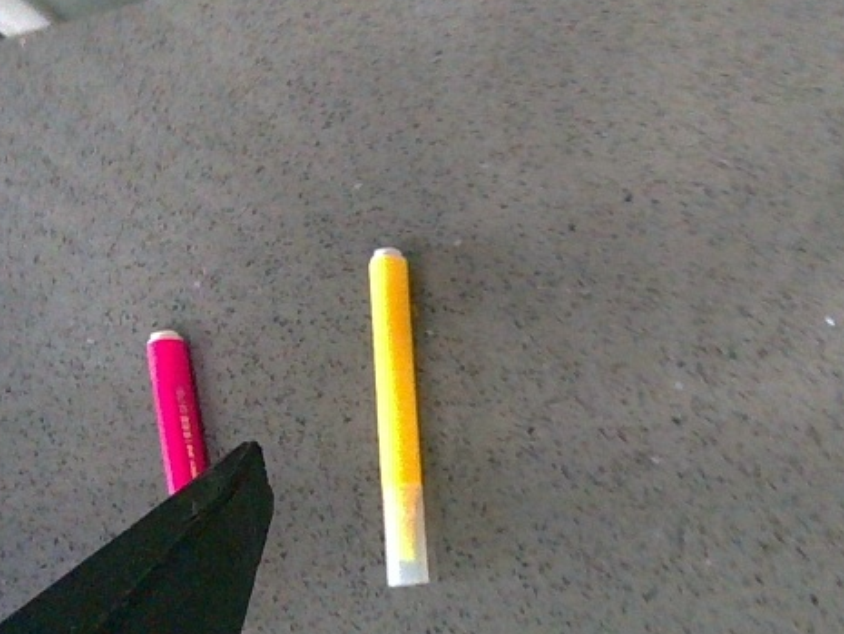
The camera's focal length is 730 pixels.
**Lining up with the yellow marker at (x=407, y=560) — what's the left/right and up/down move for the gripper? Reply in plain English.**
It needs 41mm to the left and 147mm down.

**How far left or right of the fingertips is the pink pen? Reply in plain English.**
144mm to the left or so.

**Quick check: fingertips to the yellow marker, along the approach axis, how far? Reply in plain English.**
About 109mm, forward only.

**The pink pen — how far ahead of the fingertips along the approach axis? Reply in plain English.**
Something like 168mm.

